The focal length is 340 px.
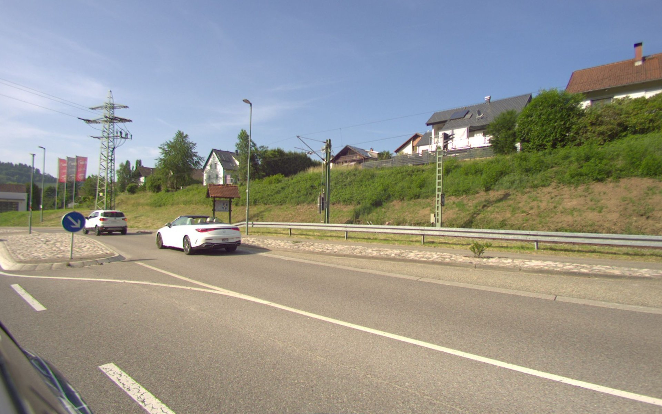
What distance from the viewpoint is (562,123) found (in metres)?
25.7

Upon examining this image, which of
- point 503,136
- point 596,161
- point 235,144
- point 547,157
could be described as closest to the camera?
point 596,161

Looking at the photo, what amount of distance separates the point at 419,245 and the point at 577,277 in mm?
6615

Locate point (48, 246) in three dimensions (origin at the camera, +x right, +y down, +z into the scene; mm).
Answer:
(-10616, 1522, 13161)

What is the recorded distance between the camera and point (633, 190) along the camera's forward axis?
19346 mm

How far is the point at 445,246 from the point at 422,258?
408 centimetres

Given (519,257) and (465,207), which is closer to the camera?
(519,257)

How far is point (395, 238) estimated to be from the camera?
1617 centimetres

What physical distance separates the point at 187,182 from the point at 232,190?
57.5 m

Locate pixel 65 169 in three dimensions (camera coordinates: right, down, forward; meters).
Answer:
(-36.05, -4.85, 47.67)

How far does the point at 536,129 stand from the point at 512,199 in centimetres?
726

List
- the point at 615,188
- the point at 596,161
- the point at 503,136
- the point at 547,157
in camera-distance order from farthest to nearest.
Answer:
the point at 503,136
the point at 547,157
the point at 596,161
the point at 615,188

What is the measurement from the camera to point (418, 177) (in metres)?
32.3

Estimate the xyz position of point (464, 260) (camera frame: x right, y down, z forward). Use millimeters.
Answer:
(3778, 1449, 9372)

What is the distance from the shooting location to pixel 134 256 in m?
11.2

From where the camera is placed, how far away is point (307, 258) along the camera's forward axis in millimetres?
10521

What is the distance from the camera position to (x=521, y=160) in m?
27.2

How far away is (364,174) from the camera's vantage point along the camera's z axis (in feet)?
127

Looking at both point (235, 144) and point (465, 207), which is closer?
point (465, 207)

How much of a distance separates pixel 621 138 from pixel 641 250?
18466 millimetres

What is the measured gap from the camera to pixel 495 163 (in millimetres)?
28762

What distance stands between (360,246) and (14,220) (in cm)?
4539

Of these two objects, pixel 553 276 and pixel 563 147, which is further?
pixel 563 147
